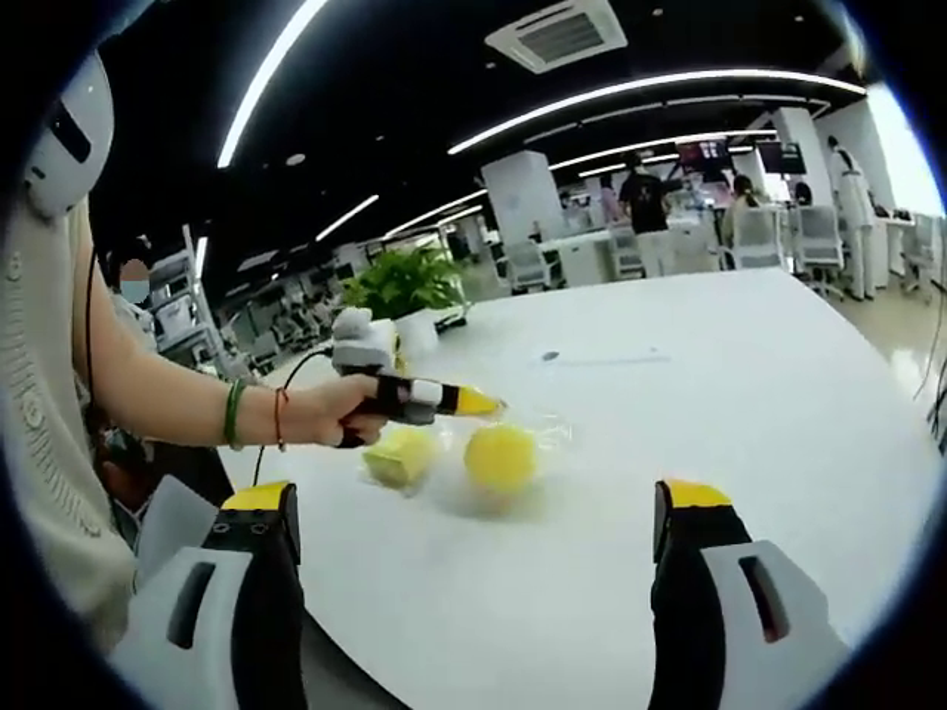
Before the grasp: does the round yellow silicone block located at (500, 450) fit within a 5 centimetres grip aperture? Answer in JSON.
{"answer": false}
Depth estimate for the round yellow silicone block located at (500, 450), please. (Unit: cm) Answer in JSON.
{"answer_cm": 29.8}
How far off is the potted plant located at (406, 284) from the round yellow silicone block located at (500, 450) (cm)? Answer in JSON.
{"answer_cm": 63.9}
